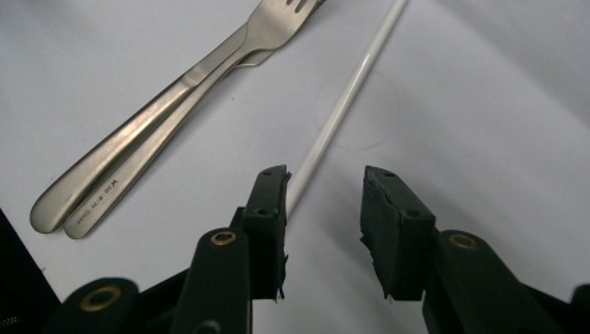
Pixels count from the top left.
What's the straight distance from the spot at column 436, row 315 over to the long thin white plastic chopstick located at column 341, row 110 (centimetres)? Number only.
9.6

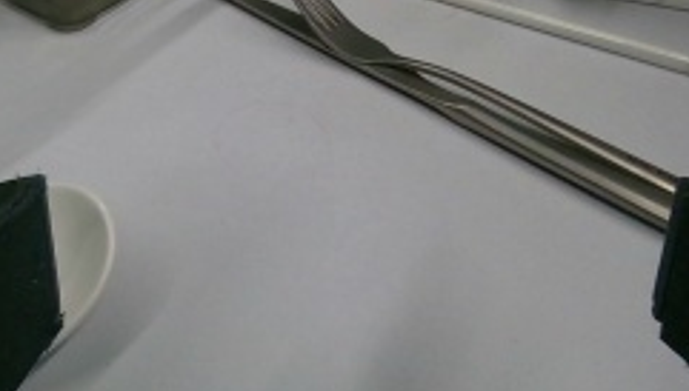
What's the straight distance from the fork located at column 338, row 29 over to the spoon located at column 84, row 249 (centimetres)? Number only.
14.0

